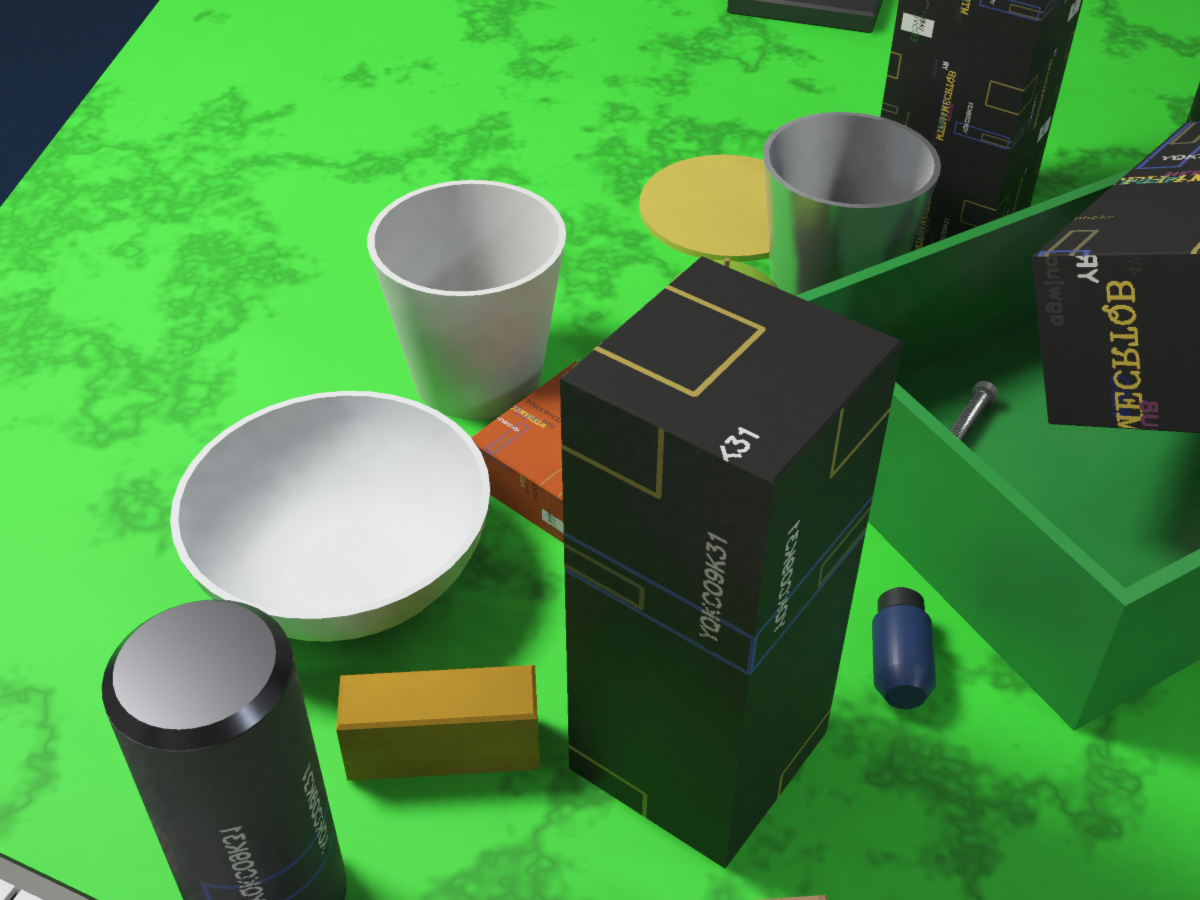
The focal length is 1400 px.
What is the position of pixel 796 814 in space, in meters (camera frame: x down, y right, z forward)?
(0.133, 0.072, 0.512)

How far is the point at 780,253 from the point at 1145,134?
309 mm

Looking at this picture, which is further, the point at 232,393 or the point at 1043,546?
the point at 232,393

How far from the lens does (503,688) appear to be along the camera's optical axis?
20.04 inches

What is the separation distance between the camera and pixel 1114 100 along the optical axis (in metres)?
0.878

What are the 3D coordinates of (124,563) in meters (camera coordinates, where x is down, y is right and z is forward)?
(0.049, -0.203, 0.599)

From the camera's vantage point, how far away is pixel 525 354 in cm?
64.3

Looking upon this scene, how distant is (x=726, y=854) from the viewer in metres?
0.489

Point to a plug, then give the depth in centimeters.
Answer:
[903, 649], 53.7 centimeters

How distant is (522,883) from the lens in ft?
1.614

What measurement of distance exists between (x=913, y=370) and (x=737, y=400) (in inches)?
12.80

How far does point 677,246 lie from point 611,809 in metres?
0.348

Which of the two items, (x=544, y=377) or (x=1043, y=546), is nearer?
(x=1043, y=546)

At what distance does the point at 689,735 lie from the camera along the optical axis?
0.458 metres

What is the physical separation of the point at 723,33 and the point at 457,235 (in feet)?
1.163

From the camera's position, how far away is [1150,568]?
594mm

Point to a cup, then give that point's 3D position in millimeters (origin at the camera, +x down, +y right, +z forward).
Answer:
(464, 252), at (-96, -66, 678)

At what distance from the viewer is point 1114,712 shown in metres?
0.545

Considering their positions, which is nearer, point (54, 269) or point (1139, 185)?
point (1139, 185)
